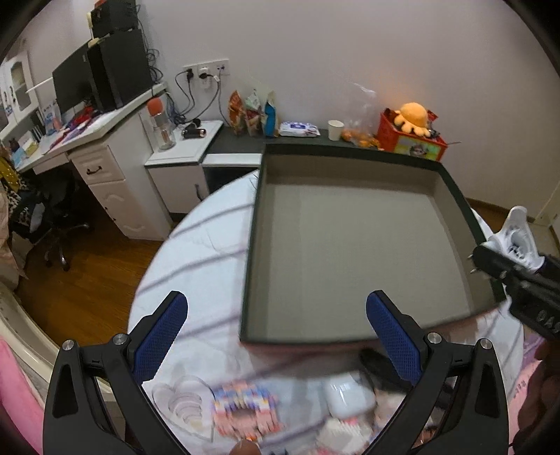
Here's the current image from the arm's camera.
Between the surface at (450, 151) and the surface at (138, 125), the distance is 1726 millimeters.
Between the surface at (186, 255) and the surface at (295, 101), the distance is 986 millimeters.
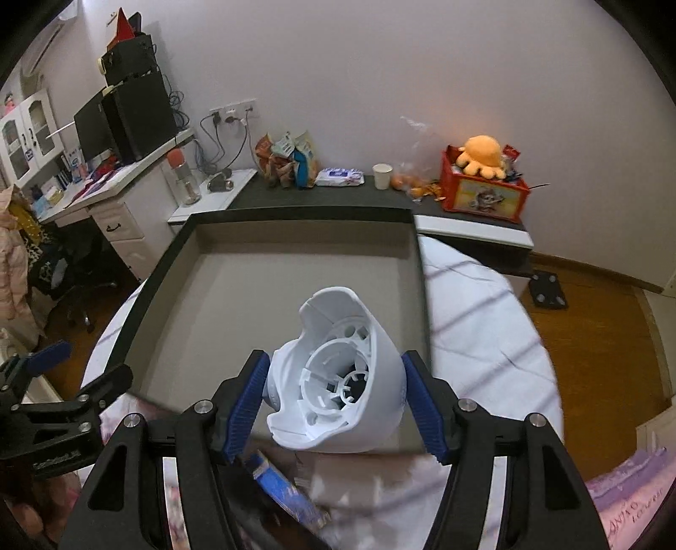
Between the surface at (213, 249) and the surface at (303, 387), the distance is 293 millimeters.
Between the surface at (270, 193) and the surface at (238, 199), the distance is 142 millimeters.
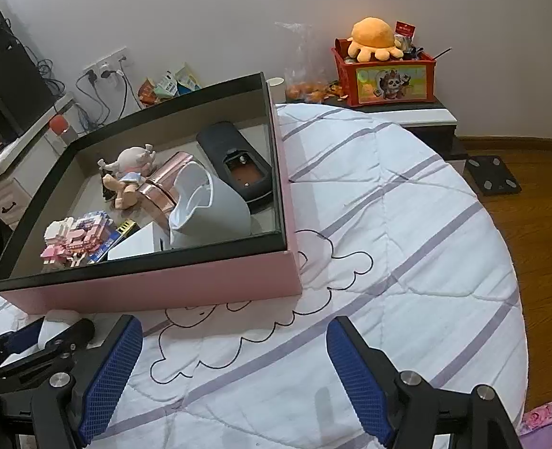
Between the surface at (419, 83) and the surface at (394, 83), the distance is 93 millimeters.
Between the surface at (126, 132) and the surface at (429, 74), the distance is 929 millimeters.
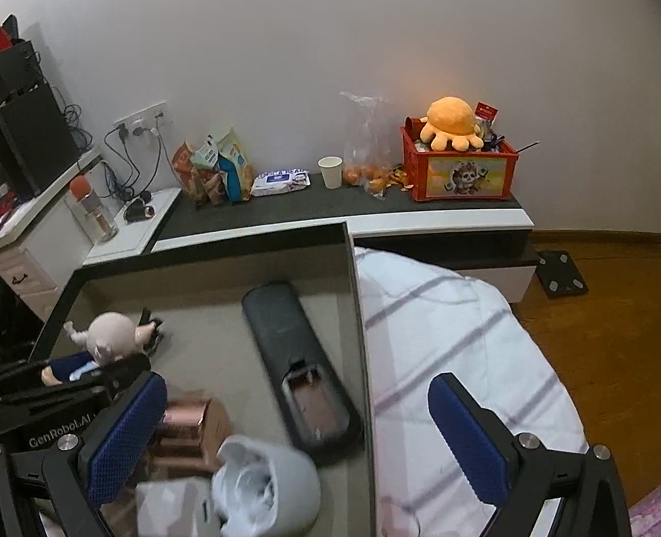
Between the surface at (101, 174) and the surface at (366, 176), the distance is 1015 millimeters.
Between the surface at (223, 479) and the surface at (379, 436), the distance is 97 millimeters.
